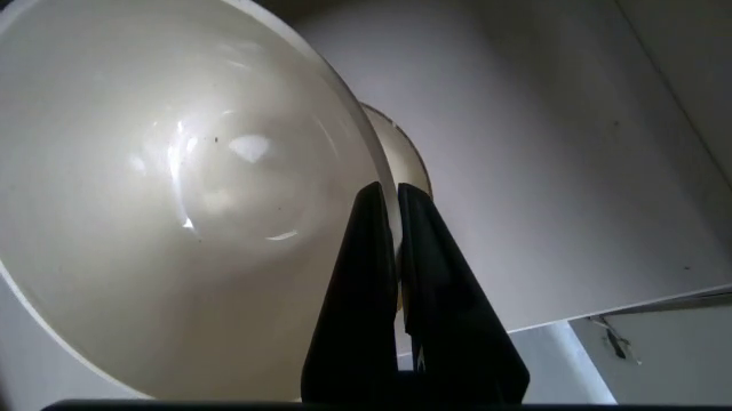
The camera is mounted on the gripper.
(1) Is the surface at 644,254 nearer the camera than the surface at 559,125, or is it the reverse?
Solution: surface at 644,254
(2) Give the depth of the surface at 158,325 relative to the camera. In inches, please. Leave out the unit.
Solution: 6.1
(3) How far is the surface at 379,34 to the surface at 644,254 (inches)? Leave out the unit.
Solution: 7.3
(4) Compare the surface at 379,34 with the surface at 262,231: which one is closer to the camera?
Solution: surface at 262,231
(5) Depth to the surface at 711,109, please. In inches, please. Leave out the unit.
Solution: 5.7
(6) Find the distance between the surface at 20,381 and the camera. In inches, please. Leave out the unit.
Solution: 8.9
